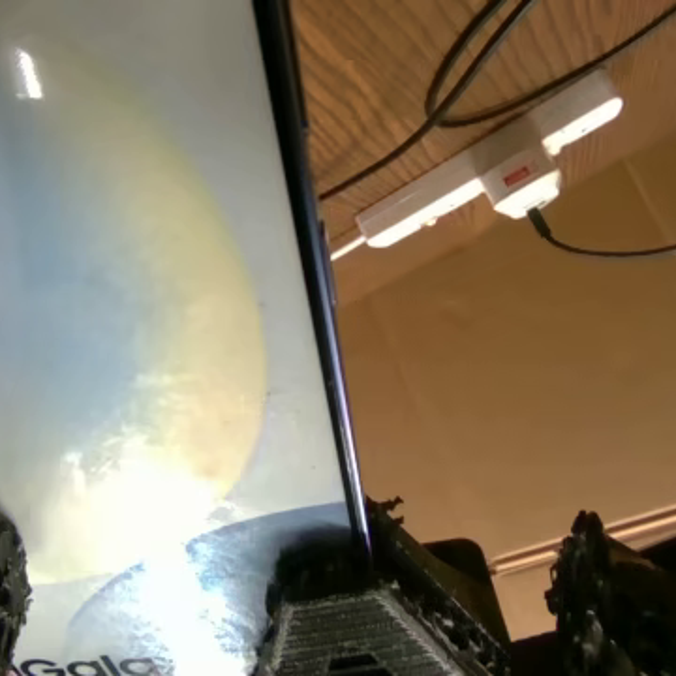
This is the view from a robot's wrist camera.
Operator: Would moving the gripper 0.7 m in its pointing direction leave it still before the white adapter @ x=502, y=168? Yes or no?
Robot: no
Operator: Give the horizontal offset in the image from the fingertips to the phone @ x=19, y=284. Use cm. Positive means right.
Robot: -3.2
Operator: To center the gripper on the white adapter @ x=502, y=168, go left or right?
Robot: right
